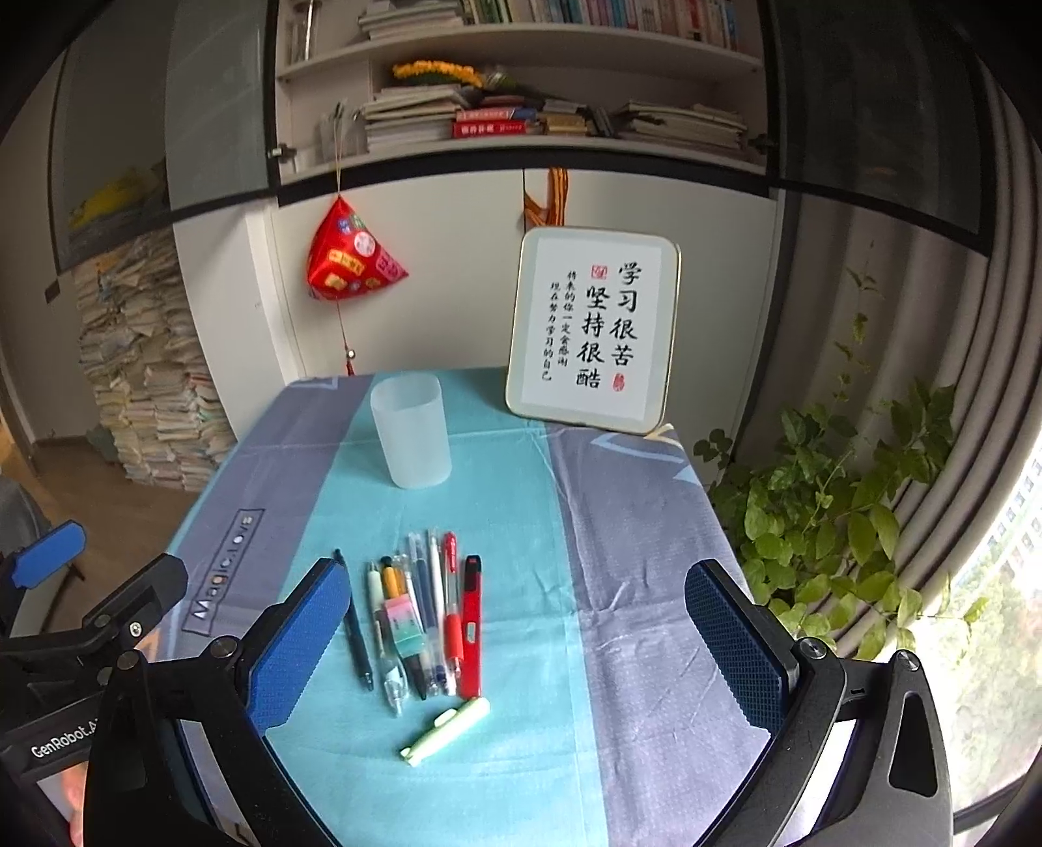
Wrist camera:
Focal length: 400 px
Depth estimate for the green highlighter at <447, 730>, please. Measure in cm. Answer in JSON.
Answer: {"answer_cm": 20.5}
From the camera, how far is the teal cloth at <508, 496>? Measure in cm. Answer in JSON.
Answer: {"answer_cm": 39.3}
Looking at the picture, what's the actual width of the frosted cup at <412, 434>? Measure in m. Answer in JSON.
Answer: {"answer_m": 0.067}
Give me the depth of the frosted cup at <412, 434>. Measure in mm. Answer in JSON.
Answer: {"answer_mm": 363}
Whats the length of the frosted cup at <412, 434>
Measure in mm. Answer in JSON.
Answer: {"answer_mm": 122}
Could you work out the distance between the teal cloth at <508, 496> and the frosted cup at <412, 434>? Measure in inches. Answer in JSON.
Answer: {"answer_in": 4.4}
